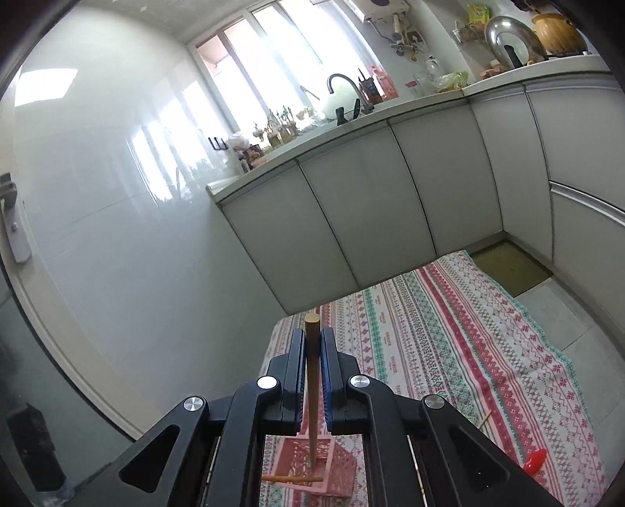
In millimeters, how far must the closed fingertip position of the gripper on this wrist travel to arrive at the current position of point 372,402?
66

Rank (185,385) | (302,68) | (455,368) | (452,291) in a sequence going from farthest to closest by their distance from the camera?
(302,68)
(185,385)
(452,291)
(455,368)

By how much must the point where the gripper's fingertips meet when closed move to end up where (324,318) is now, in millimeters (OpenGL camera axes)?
(29, -84, -516)

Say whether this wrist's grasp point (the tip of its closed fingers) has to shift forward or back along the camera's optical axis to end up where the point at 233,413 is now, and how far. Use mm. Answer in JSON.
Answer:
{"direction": "back", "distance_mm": 69}

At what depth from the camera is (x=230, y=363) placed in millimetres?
734

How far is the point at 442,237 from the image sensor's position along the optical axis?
3.224ft

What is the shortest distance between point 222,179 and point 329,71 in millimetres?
1049

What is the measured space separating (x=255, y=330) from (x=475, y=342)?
0.80 metres

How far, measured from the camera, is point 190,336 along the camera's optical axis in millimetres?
620

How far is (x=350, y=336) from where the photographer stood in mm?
541

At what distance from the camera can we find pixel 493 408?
23.5cm

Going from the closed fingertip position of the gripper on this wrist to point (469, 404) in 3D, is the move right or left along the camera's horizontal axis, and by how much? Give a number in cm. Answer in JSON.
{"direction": "right", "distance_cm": 23.0}

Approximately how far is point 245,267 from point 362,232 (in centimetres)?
53.6

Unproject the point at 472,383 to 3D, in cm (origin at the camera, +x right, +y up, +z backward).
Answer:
(24.5, -16.9, -28.6)

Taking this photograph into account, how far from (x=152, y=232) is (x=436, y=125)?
43.89 inches

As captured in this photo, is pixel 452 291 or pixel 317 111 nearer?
pixel 452 291

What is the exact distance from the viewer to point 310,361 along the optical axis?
116mm

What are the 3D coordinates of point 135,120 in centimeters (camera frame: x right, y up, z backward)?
(-67.8, 58.6, -58.3)

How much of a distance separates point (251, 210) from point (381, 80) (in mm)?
1179

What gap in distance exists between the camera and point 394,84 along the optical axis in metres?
1.09

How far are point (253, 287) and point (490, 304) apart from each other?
917 millimetres

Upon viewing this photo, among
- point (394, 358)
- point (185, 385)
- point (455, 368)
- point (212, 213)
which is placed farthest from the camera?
point (212, 213)

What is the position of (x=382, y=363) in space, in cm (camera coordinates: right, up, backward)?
(13.3, -17.2, -43.0)

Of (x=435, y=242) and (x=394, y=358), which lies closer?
(x=394, y=358)

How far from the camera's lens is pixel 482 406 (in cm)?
24.8

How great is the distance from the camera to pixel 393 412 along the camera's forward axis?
6.0cm

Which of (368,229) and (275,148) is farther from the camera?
(275,148)
